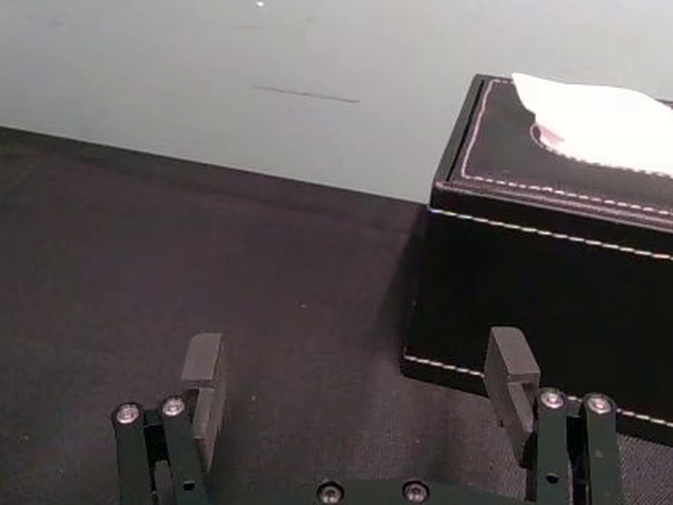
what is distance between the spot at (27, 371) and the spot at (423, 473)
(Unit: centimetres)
I get 16.9 cm.
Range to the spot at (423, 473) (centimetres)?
That's 23.8 cm.
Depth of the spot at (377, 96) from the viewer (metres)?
Estimated at 0.642 m.
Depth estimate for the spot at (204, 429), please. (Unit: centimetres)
About 15.9 cm.
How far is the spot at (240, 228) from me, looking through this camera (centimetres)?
Around 36.4 cm.
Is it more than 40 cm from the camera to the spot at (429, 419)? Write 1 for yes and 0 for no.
0
